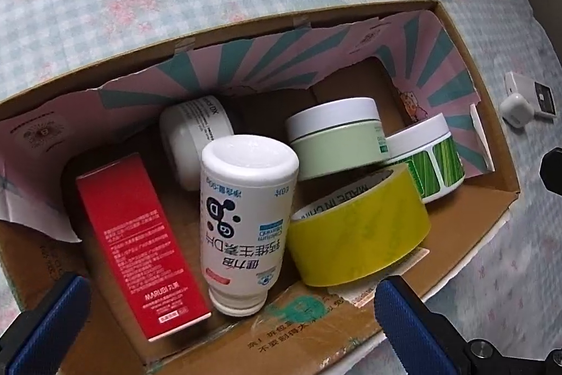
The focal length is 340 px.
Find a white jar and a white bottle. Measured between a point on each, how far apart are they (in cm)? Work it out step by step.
White jar: pixel (193, 136), depth ≈ 18.8 cm
White bottle: pixel (245, 223), depth ≈ 16.5 cm
Gap in the image plane ≈ 5.4 cm
Depth gap = 18.8 - 16.5 = 2.3 cm
Total distance = sqrt(gap in the image plane^2 + depth gap^2) = sqrt(5.4^2 + 2.3^2) = 5.9 cm
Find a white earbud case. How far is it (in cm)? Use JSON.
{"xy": [519, 108], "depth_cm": 31.7}
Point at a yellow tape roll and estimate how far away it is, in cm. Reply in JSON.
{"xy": [360, 229], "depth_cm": 17.3}
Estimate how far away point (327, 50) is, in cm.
20.7
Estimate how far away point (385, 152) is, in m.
0.20
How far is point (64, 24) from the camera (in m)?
0.23
